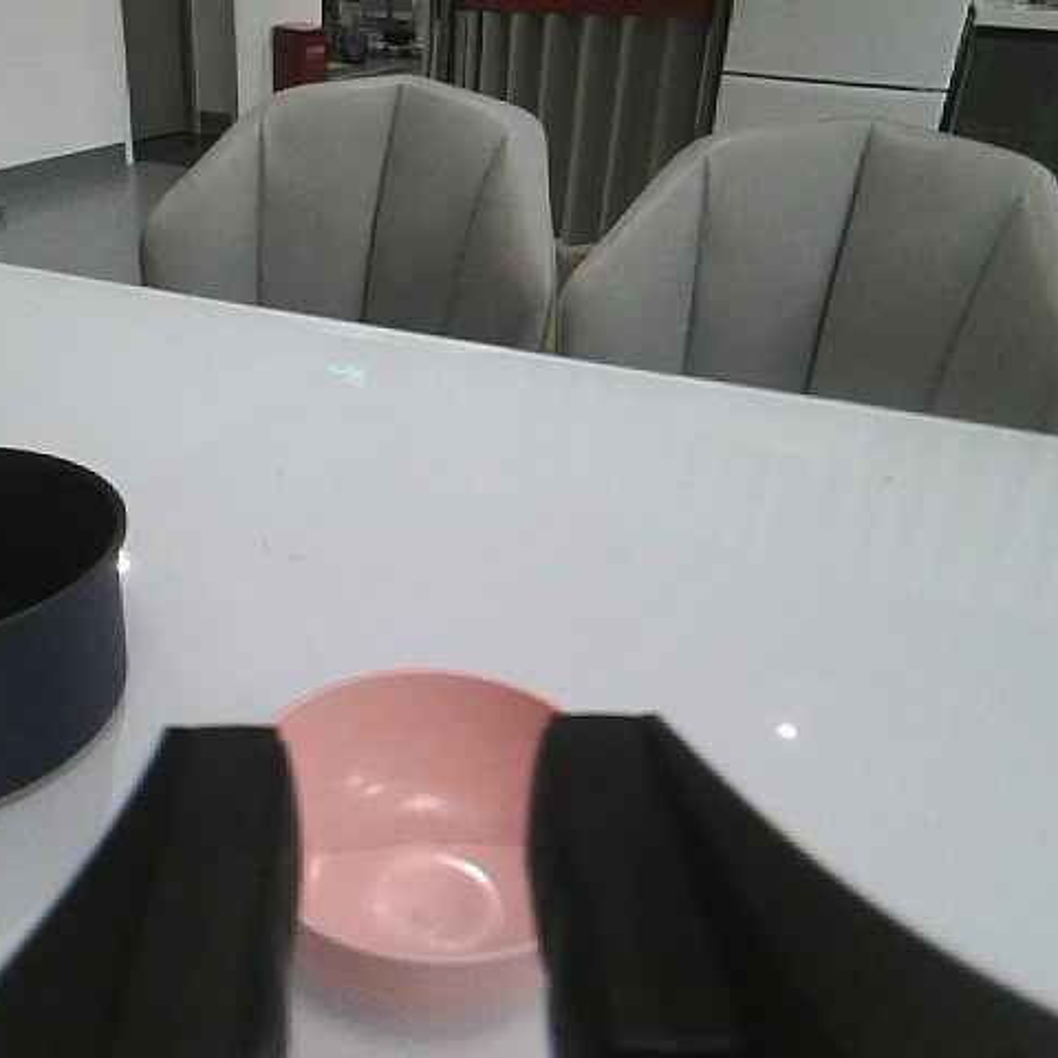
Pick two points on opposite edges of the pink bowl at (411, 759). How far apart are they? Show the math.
Physical size ≈ 12.1 cm
Edges: (402, 1009), (418, 670)
Size in the image = √((418 - 402)² + (1009 - 670)²) = 339 px
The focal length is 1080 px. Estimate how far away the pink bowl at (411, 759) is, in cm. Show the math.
Depth = focal length × physical size / size in the image = 1080 × 12.1 / 339 = 38.5 cm
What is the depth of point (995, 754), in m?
0.476
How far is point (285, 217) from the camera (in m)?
1.259
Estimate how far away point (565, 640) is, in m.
0.542
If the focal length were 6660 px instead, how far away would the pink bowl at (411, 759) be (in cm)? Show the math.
Depth = focal length × physical size / size in the image = 6660 × 12.1 / 339 = 237.7 cm
